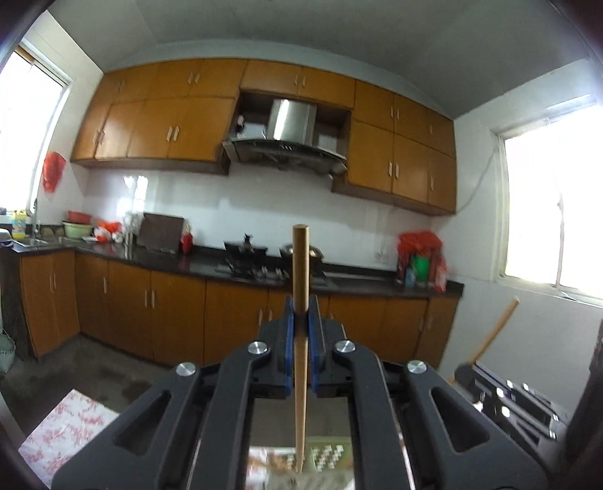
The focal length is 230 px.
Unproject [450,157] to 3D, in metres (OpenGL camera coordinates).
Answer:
(1.416, 0.827, -1.723)

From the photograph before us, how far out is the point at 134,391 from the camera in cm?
91.3

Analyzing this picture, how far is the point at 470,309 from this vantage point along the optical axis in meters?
1.433

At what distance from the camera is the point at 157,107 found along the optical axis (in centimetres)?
133.2

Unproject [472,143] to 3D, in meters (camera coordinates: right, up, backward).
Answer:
(1.557, 0.929, -1.506)

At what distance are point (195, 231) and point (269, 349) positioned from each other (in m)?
1.927

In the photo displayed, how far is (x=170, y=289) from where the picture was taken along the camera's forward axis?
1240 millimetres

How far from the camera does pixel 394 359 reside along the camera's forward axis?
1495 millimetres

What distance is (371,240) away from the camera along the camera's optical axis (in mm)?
2021

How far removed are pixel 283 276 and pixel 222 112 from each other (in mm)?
1254

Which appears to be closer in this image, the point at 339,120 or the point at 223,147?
the point at 223,147

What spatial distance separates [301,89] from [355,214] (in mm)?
1160

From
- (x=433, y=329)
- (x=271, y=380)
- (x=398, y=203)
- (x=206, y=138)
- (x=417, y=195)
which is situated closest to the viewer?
(x=271, y=380)

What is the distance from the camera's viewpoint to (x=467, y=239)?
5.216 feet

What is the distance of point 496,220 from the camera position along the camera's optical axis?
1.280 m

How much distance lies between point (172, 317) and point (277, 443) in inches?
38.01

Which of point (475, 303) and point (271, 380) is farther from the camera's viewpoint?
point (475, 303)

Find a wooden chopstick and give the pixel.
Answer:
[300, 287]
